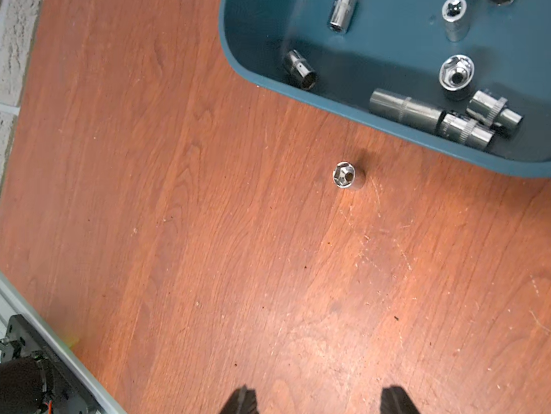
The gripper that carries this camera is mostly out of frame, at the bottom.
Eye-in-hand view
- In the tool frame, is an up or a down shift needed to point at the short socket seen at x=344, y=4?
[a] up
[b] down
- [a] up
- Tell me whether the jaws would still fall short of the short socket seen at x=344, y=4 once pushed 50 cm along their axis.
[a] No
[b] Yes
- [a] No
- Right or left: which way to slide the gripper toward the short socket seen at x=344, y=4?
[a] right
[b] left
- [a] right
